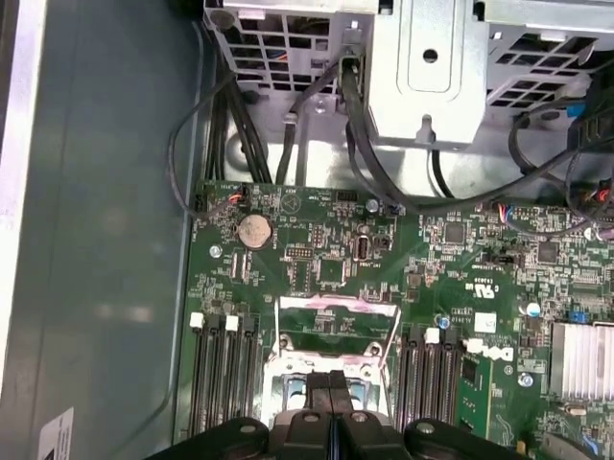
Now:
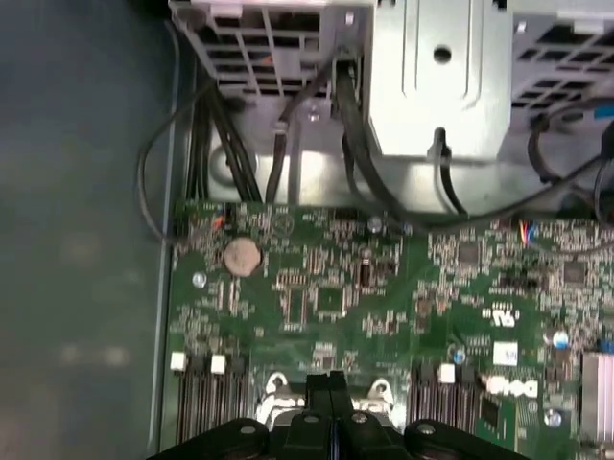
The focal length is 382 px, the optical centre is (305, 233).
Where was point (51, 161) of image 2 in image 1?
[110, 133]
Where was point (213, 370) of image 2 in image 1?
[227, 328]
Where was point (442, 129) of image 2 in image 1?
[429, 116]
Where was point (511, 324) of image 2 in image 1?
[491, 296]
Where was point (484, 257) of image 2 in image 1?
[469, 236]
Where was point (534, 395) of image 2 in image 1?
[510, 359]
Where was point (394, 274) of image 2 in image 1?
[389, 249]
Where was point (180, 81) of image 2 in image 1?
[203, 75]
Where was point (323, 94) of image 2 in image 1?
[330, 89]
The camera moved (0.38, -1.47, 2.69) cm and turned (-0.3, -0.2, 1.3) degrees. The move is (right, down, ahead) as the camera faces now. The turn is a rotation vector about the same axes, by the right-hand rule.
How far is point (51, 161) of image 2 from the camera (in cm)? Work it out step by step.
In image 1: (110, 133)
Lens distortion: small
With the camera's turn undone = (110, 133) rotated by (0.3, 0.2, -1.3) degrees = (109, 135)
Disparity in x = 109 - 51 = 58 px
Pixels from centre = 109 - 305 = -196 px
Depth = (focal length * move right - pixels from centre * move ahead) / disparity = (382 * 0.38 - (-196) * 2.69) / 58 = (145.16 - (-527.24)) / 58 = 672.4 / 58 = 11.6 cm
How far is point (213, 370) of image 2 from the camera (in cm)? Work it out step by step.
In image 1: (227, 328)
Lens distortion: small
With the camera's turn undone = (227, 328) rotated by (0.3, 0.2, -1.3) degrees = (231, 328)
Disparity in y = 328 - 370 = -42 px
Pixels from centre = 328 - 233 = 95 px
Depth = (focal length * move down - pixels from centre * move ahead) / disparity = (382 * (-1.47) - 95 * 2.69) / (-42) = (-561.54 - 255.55) / (-42) = -817.09 / (-42) = 19.5 cm
